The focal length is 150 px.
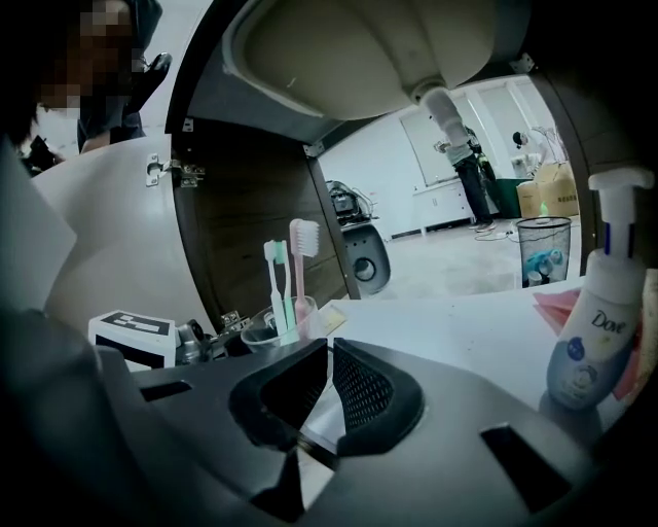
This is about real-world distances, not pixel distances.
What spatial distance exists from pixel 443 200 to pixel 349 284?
269.6cm

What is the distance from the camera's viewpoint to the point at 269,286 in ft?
1.007

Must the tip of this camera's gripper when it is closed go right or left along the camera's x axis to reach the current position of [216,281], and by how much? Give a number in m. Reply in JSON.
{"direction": "left", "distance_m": 0.185}

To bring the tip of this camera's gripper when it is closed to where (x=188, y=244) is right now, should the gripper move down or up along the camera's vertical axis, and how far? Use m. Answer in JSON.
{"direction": "up", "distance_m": 0.084}

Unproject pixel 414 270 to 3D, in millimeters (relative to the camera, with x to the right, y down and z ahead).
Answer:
(631, 50, 1081)

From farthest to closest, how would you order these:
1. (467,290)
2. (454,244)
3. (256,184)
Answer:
(454,244)
(467,290)
(256,184)

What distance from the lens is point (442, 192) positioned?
2128 millimetres

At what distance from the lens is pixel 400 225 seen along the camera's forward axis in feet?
10.514

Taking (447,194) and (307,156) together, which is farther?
(447,194)

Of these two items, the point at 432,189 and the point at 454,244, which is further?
the point at 432,189

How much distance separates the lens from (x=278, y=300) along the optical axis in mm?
174

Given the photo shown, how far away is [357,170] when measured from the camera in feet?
10.953

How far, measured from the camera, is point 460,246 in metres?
1.230

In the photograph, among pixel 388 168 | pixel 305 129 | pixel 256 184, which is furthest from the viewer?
pixel 388 168

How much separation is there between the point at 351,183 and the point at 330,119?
352.6 cm

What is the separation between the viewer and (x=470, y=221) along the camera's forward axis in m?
2.081

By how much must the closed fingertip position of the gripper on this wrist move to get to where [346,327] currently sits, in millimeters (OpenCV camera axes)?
(38, 66, 169)

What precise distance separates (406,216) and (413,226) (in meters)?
0.268

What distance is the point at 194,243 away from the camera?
0.682 ft

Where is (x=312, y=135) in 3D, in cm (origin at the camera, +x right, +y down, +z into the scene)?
(-6.0, -42.1, 42.7)

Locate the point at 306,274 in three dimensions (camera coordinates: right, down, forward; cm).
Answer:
(-5.9, 2.7, 39.1)

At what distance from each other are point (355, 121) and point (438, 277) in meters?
0.899

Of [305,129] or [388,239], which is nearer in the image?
[305,129]

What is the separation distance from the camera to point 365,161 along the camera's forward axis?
124.38 inches

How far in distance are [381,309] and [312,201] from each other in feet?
1.160

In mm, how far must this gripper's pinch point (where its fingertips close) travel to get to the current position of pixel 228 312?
214

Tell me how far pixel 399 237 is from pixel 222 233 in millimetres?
3533
